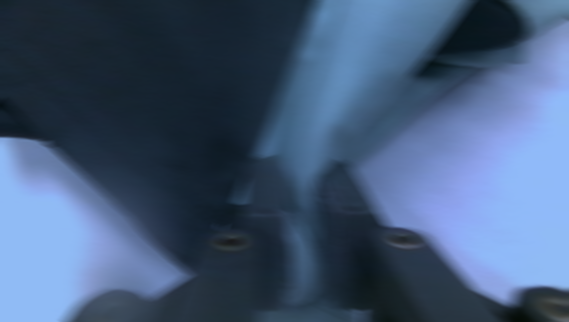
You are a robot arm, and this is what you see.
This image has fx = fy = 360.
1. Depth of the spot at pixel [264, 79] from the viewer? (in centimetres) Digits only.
10.7
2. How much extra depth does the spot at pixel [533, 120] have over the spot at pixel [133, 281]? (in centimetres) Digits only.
2.9
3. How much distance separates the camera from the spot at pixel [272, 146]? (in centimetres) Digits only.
10.1
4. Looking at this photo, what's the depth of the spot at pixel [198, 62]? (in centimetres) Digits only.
10.8
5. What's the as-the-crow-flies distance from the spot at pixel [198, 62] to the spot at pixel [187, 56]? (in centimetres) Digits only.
0.4
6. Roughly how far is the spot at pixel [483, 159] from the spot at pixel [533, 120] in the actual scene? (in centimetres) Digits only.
2.6
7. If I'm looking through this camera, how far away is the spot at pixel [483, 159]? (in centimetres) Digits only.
12.3
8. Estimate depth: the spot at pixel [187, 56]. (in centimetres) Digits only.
10.8
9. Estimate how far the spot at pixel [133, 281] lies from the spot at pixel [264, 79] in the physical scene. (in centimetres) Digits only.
7.1
